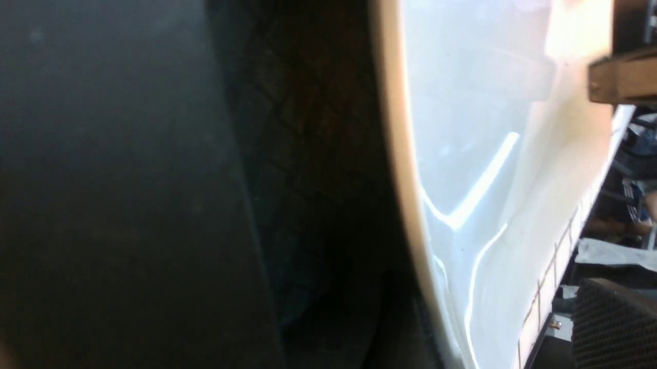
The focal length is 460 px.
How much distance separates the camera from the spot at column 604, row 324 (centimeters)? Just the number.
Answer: 10
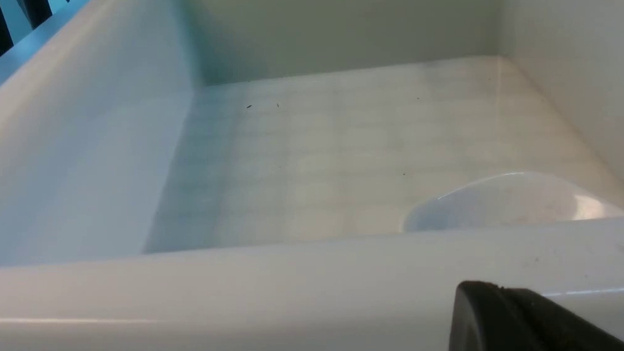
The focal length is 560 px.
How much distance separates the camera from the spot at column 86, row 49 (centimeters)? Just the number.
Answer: 34
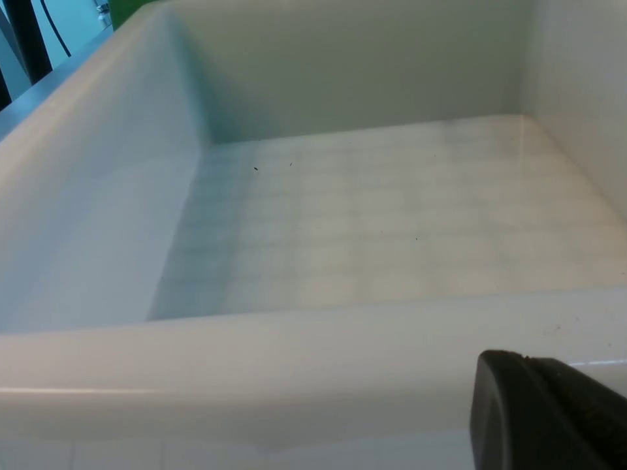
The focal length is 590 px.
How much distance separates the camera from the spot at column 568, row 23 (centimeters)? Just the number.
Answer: 49
